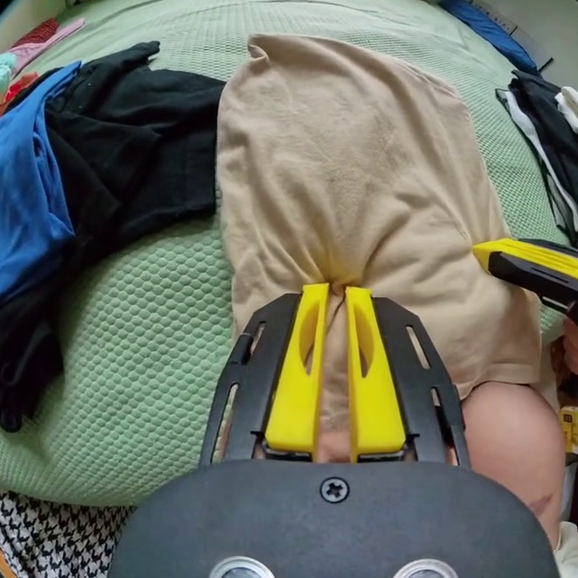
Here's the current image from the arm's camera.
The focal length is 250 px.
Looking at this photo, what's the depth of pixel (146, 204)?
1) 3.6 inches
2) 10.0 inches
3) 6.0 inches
3
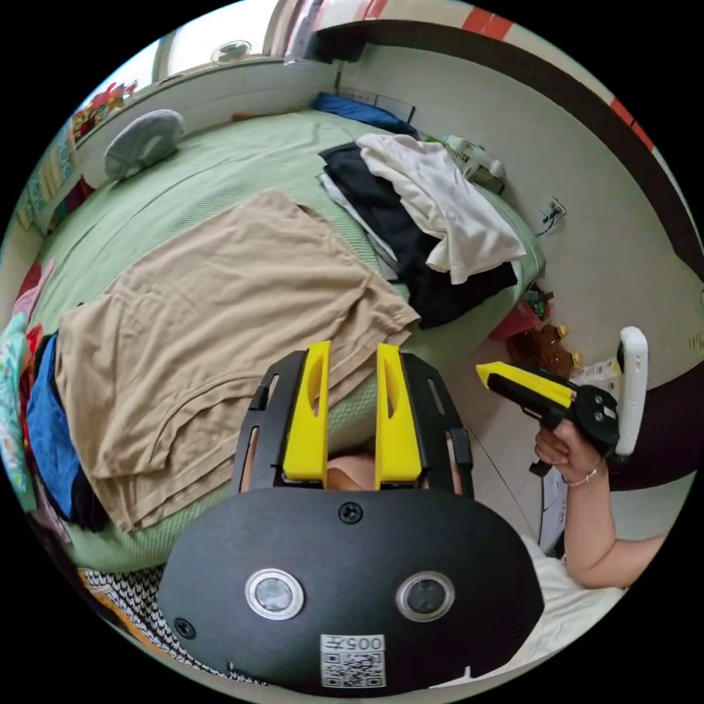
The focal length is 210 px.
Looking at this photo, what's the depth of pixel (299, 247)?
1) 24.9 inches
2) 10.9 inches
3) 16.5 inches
2
